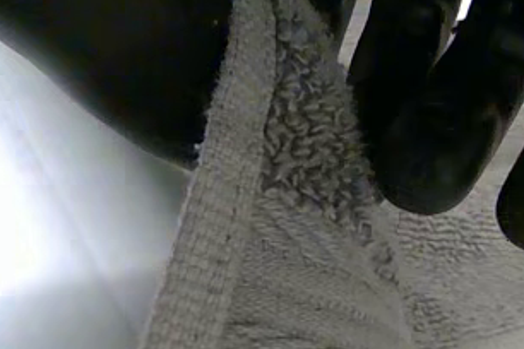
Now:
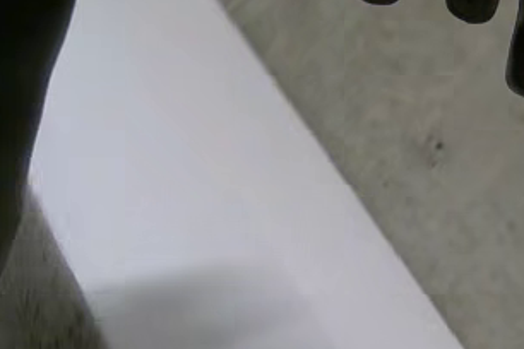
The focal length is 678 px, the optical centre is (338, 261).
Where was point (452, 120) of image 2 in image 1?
out of view
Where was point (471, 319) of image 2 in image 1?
out of view
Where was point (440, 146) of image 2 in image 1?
out of view
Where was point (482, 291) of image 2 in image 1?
out of view
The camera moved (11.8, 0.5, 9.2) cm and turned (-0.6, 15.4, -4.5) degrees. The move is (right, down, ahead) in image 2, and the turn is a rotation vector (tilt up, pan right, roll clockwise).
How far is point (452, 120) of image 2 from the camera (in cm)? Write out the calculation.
Match in image 1: out of view, so can't triangulate
Depth by eye ≈ 50.9 cm
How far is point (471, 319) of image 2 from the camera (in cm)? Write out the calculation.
Match in image 1: out of view, so can't triangulate
Depth by eye ≈ 52.1 cm
